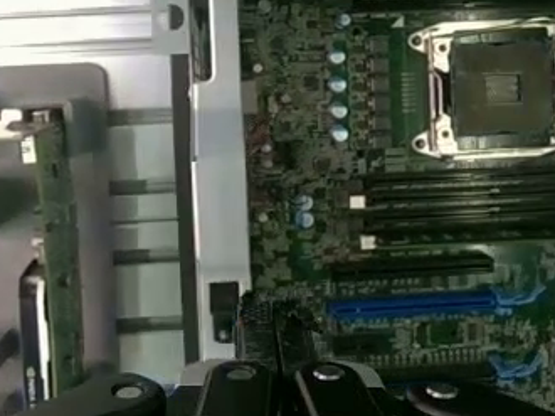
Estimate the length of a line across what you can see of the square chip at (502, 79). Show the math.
Real size ≈ 6.2 cm
Endpoints: (502, 31), (502, 144)
Apparent size = 144 - 31 = 113 px
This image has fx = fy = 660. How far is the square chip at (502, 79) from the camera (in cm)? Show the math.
Distance = focal length · real size / apparent size = 660 · 6.2 / 113 = 36.2 cm
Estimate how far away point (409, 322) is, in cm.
36.7
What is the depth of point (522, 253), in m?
0.37
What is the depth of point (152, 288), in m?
0.38
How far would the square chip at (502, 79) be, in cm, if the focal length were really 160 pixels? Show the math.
Distance = focal length · real size / apparent size = 160 · 6.2 / 113 = 8.8 cm
